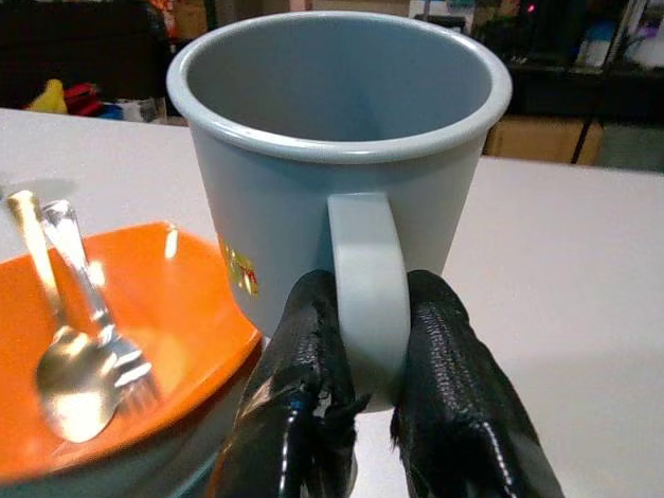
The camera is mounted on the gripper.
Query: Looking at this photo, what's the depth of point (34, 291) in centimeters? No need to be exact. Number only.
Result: 26
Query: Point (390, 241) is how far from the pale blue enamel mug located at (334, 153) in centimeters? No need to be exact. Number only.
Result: 2
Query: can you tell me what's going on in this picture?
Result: a gripper with black fingers is holding a pale blue mug by its handle over a white table, with a spoon and fork in an orange dish to the left.
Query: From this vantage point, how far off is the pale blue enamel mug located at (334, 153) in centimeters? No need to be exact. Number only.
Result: 8
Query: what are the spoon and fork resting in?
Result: they're resting in the orange dish on the left.
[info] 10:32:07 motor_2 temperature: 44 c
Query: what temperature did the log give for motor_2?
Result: the log gave 44 c for motor_2.
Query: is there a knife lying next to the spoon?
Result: no, there isn't
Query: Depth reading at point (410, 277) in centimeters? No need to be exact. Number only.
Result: 9
